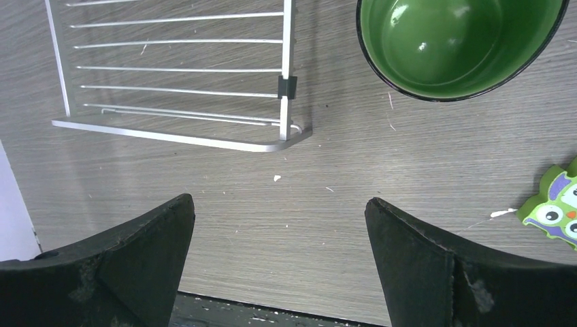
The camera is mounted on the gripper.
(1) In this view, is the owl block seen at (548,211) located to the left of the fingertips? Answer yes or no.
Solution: No.
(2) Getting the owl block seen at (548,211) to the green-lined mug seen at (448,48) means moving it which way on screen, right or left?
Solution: Left.
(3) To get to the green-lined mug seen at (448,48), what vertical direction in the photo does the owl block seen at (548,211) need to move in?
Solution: Up.
